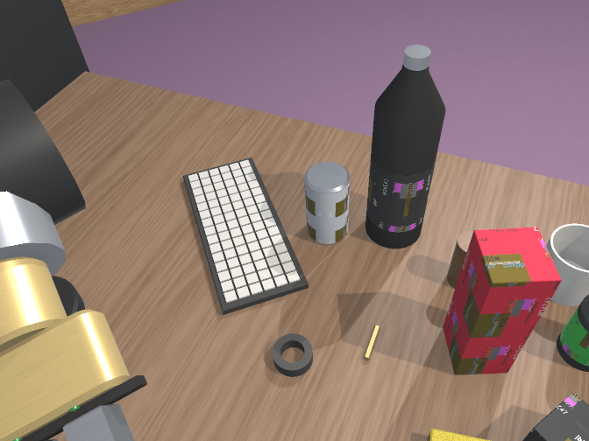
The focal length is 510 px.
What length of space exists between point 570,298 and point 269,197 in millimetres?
472

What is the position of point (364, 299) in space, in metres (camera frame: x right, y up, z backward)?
(0.100, -0.114, -0.738)

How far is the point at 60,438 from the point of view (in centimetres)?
62.7

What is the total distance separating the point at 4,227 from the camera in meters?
0.288

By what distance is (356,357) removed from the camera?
68.0 centimetres

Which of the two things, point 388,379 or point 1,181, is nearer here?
point 1,181

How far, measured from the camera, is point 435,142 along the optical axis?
65.5 cm

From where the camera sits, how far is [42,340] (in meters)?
0.281

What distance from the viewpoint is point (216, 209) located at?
84.9 cm

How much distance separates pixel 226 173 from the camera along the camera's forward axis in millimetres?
907

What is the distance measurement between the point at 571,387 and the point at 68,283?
0.689m

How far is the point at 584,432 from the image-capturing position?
53.3 centimetres

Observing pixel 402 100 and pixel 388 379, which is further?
pixel 388 379

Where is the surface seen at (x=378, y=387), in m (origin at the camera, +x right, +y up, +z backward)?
(0.106, -0.211, -0.651)

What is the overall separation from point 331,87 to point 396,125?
2080mm

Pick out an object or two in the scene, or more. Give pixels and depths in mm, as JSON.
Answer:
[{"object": "bottle", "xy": [403, 152], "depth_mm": 652}, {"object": "mug", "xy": [584, 255], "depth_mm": 739}, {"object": "can", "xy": [327, 202], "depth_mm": 733}]

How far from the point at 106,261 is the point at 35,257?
1.710 ft
